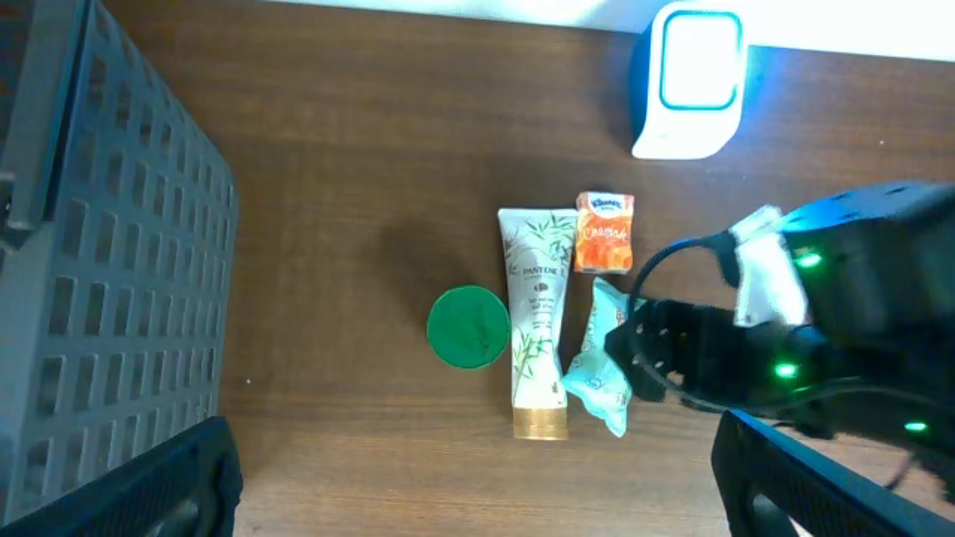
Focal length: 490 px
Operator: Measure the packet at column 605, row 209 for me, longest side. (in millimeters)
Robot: 74
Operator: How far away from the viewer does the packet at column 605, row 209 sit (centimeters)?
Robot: 45.9
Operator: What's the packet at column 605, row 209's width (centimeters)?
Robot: 5.0
